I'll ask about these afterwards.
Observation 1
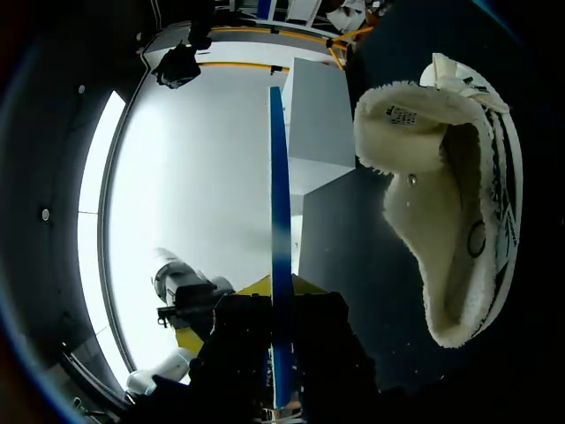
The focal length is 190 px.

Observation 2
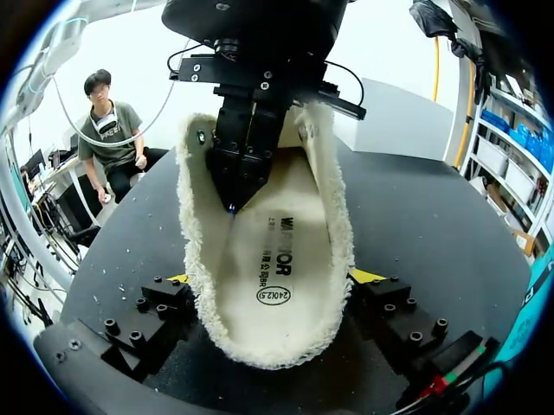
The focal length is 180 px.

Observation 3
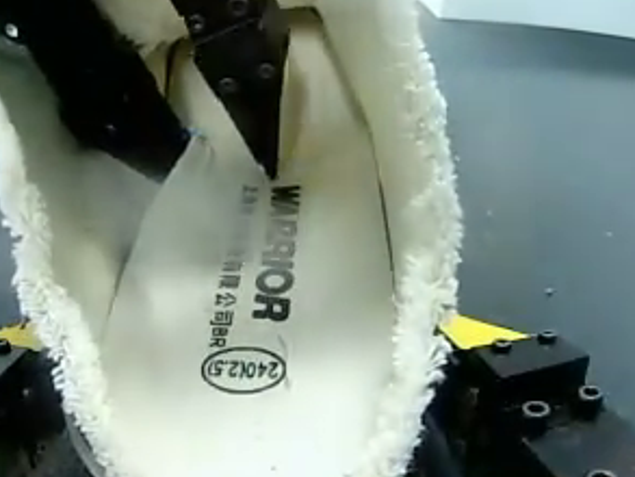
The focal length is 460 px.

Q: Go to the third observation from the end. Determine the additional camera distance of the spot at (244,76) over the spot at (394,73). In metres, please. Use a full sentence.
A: Taking the spot at (394,73) as the reference, the spot at (244,76) is farther away by 1.38 meters.
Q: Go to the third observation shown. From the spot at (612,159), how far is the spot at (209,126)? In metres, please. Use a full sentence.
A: The direct distance between the spot at (612,159) and the spot at (209,126) works out to 0.20 meters.
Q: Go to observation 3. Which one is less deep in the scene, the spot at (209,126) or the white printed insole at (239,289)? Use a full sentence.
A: Of the spot at (209,126) and the white printed insole at (239,289), nearest the camera position is the white printed insole at (239,289).
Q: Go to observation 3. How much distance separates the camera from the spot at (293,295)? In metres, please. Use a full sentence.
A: Judging by eye, the spot at (293,295) is 0.11 meters from the camera.
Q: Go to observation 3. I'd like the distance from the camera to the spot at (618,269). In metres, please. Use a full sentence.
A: The z-distance from the camera to the spot at (618,269) is 0.15 meters.
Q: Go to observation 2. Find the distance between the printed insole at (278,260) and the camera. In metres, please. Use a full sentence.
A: The printed insole at (278,260) lies at roughly 0.11 meters from the camera.
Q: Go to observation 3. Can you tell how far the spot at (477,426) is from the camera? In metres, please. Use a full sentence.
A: The spot at (477,426) has a depth from the camera of 0.08 meters.
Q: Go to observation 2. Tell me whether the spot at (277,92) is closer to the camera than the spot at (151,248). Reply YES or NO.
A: YES
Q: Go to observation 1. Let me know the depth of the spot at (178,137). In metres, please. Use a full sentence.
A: The camera is separated from the spot at (178,137) by 1.44 meters.
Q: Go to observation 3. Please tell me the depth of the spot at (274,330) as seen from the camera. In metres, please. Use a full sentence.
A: The range from the camera to the spot at (274,330) is 0.10 meters.
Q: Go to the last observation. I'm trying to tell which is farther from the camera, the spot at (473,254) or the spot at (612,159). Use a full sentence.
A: Of the spot at (473,254) and the spot at (612,159), the one farther from the camera is the spot at (612,159).
